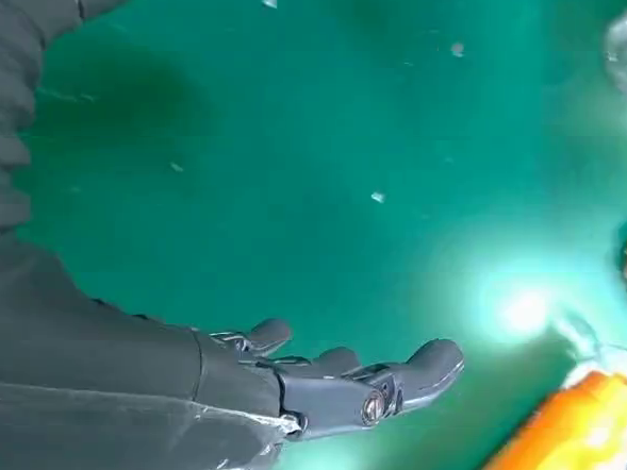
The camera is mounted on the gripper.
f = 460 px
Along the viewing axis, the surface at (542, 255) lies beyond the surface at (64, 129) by 7 in.
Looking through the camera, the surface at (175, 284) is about 8 in away.
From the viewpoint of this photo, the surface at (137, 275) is 7 in away.
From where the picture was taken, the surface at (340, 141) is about 8 in away.
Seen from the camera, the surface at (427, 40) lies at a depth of 8 in.
